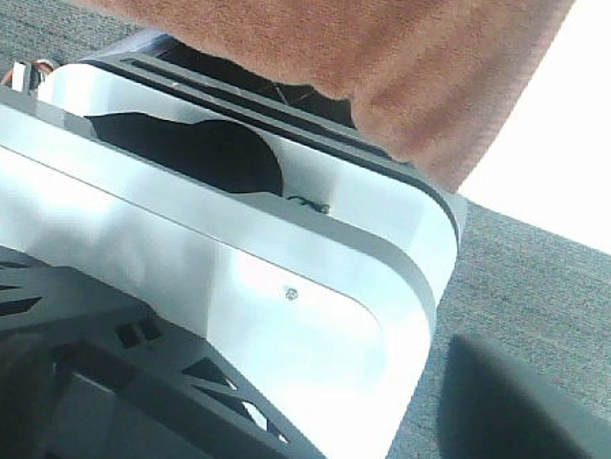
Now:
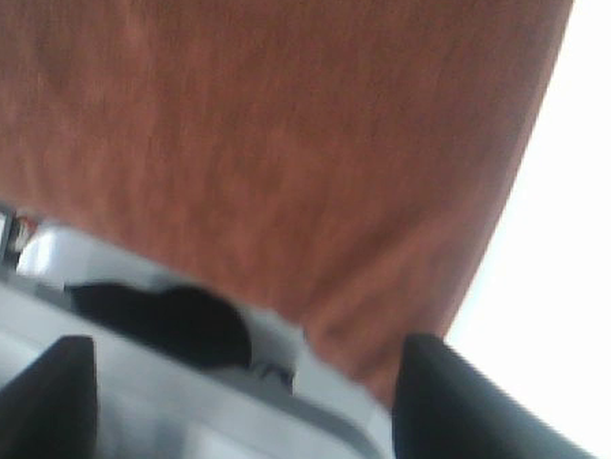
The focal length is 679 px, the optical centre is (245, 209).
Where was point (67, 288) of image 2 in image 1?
[87, 117]
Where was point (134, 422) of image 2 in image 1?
[161, 246]
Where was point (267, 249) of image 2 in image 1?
[304, 1]
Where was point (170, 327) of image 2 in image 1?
[197, 155]
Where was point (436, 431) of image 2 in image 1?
on the gripper
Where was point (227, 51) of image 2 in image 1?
out of view
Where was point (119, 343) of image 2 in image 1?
[142, 169]
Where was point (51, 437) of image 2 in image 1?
on the gripper
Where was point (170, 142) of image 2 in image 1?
out of view
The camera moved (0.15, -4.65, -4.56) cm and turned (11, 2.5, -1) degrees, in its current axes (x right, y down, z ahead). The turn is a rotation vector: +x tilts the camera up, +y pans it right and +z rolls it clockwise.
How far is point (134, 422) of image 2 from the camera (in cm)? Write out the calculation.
In image 1: (161, 246)
Lens distortion: small
Without the rotation = (161, 246) rotated by (-11, -2.5, 1) degrees = (126, 379)
Shift in y = 379 - 422 = -43 px
Pixels from centre = 379 - 209 = 170 px
Depth = (focal length * move down - pixels from centre * move ahead) / shift = (679 * (-4.65) - 170 * (-4.56)) / (-43) = (-3157.35 - (-775.2)) / (-43) = -2382.15 / (-43) = 55.4 cm
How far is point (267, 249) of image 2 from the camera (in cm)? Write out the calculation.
In image 1: (304, 1)
Lens distortion: small
Without the rotation = (304, 1) rotated by (-11, -2.5, 1) degrees = (275, 138)
Shift in y = 138 - 249 = -111 px
Pixels from centre = 138 - 209 = -71 px
Depth = (focal length * move down - pixels from centre * move ahead) / shift = (679 * (-4.65) - (-71) * (-4.56)) / (-111) = (-3157.35 - 323.76) / (-111) = -3481.11 / (-111) = 31.4 cm
